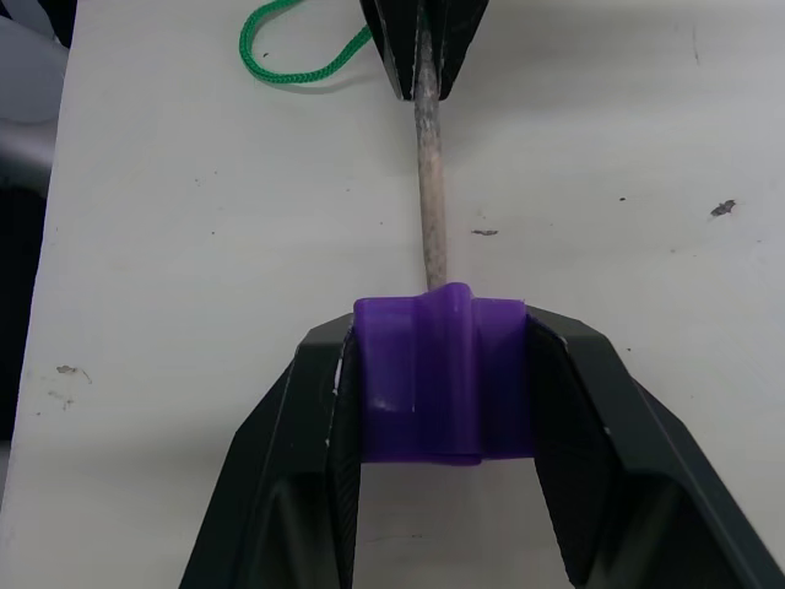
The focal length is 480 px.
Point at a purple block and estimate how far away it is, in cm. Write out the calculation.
Location: (445, 401)
Edge pixels: (438, 290), (446, 463)
Size in pixels = sqrt((446 - 438)**2 + (463 - 290)**2) = 173 px
Real size ~ 2.8 cm
Depth = focal length * real size / size in pixels = 480 * 2.8 / 173 = 7.8 cm
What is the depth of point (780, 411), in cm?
10.4
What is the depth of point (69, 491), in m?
0.094
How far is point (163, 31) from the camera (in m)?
0.126
